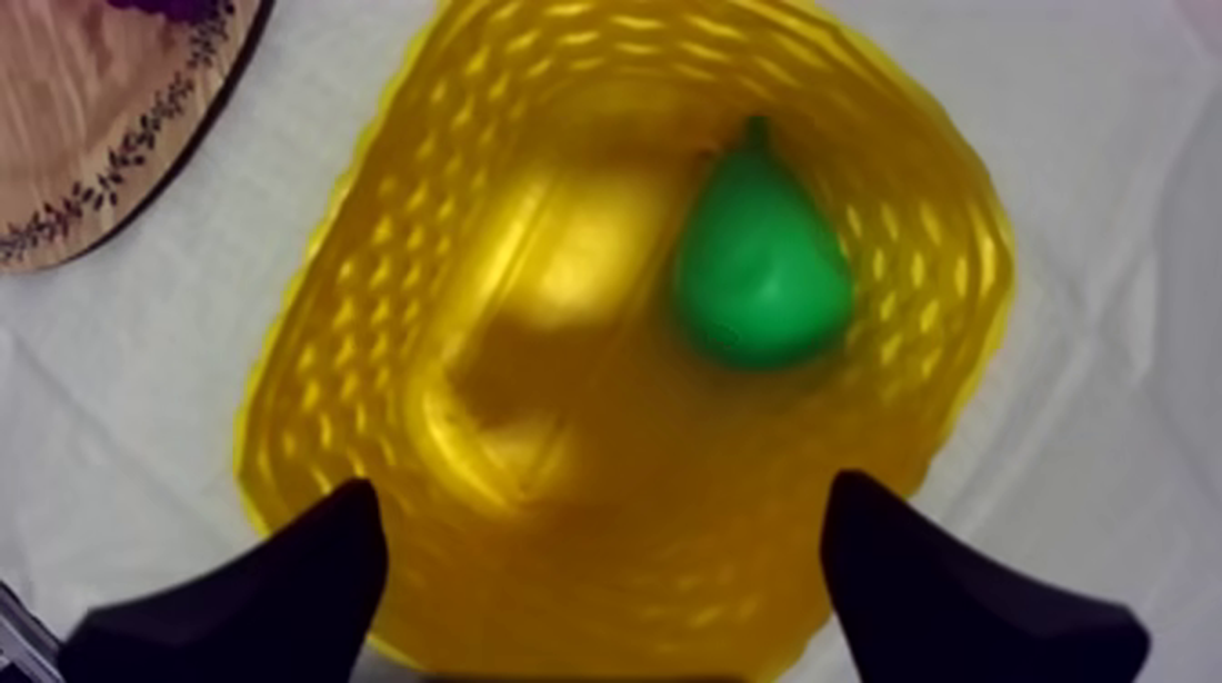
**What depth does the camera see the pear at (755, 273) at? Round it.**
0.24 meters

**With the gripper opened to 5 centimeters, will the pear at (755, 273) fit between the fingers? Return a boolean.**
false

